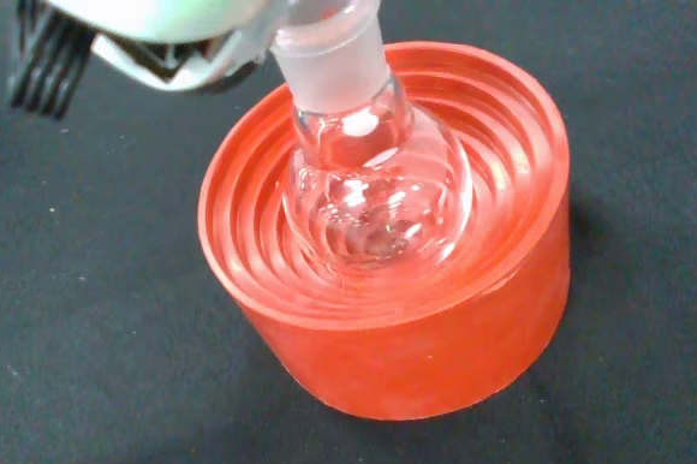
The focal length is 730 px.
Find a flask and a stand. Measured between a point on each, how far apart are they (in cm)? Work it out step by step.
Flask: pixel (377, 180), depth: about 17.6 cm
Stand: pixel (415, 326), depth: about 16.0 cm
Difference across the image: about 3.5 cm
Depth difference = 17.6 - 16.0 = 1.6 cm
Total distance = sqrt(difference across the image^2 + depth difference^2) = sqrt(3.5^2 + 1.6^2) = 3.8 cm
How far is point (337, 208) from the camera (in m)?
0.182
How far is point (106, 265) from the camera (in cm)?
26.5
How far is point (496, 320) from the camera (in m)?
0.170
